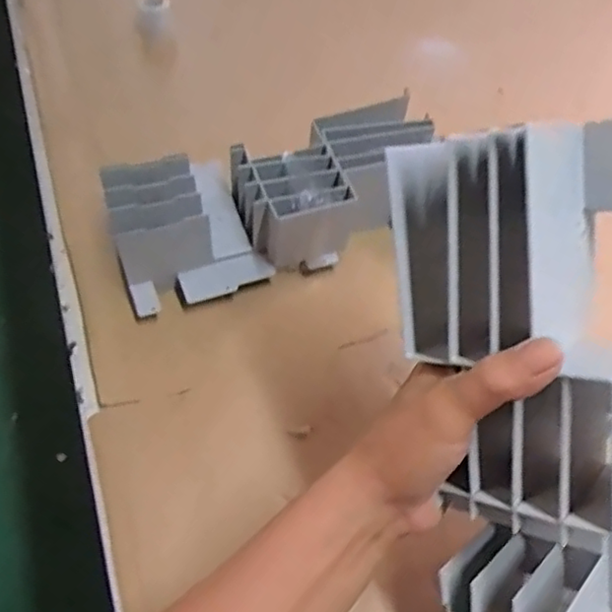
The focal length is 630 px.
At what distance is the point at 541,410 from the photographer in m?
0.315

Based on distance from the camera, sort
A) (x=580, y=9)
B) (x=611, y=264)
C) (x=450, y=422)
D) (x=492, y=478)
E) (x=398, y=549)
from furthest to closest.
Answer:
(x=580, y=9)
(x=611, y=264)
(x=398, y=549)
(x=492, y=478)
(x=450, y=422)

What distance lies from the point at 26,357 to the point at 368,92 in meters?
0.895

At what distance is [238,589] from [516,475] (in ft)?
0.519

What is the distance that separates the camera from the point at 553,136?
31.5 centimetres

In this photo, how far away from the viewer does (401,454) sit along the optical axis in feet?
1.045

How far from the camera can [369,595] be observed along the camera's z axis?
426 millimetres

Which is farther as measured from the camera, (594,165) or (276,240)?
(276,240)

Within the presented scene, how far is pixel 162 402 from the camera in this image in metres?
0.523

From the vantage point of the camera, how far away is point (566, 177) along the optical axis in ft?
1.055

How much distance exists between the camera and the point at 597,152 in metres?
0.321

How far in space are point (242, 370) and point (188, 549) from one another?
16.3 centimetres

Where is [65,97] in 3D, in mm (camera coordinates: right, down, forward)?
(-295, -255, 779)

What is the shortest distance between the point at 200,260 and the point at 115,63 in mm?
416

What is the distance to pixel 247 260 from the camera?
60.6cm

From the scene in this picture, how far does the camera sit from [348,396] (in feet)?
1.751

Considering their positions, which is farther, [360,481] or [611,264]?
[611,264]

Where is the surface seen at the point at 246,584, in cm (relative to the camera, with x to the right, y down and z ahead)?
(-3.2, 14.9, 32.6)

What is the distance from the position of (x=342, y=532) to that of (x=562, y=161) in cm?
22.2

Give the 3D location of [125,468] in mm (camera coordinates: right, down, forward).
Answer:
(-142, 128, 484)

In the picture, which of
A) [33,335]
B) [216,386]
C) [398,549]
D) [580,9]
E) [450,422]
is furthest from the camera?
[33,335]

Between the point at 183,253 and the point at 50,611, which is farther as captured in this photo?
the point at 50,611

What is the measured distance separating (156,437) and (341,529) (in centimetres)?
22.3
